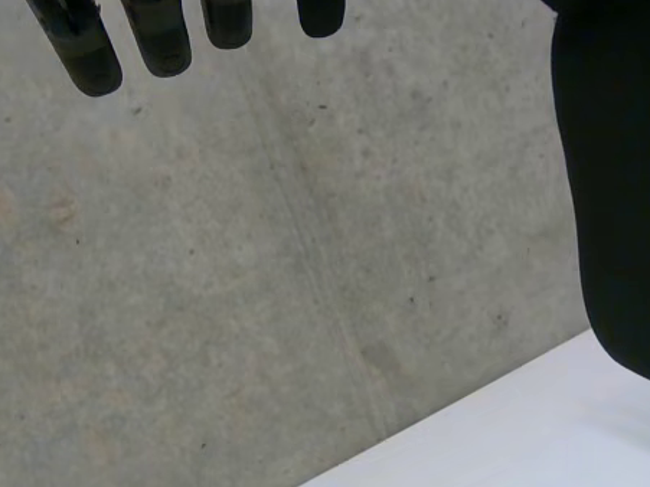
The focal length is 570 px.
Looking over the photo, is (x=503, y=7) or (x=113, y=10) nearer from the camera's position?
(x=113, y=10)

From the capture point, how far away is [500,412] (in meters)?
0.686

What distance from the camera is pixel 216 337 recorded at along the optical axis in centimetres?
67.1

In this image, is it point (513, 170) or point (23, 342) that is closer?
point (23, 342)

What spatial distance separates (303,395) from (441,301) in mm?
219

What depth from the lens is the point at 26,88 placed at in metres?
0.611

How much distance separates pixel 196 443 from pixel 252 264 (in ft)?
0.721

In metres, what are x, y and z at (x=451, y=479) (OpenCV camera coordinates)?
(0.134, 0.250, 0.595)

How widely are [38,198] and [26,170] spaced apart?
3.1 centimetres

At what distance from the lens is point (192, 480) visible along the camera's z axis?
666 mm

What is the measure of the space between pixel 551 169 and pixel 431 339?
30.0 centimetres

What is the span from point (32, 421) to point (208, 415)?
0.188 m

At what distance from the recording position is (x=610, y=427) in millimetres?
574

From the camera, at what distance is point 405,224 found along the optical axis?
73.7 centimetres

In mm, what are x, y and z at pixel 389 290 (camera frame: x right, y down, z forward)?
(84, 61, 732)

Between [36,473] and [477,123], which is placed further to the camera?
[477,123]

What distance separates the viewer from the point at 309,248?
0.701 meters

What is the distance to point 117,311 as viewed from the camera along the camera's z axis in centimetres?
64.0

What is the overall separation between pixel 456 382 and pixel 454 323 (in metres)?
0.080

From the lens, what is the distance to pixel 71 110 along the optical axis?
0.623m

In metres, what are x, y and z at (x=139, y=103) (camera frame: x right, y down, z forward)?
(-0.210, -0.159, 0.642)
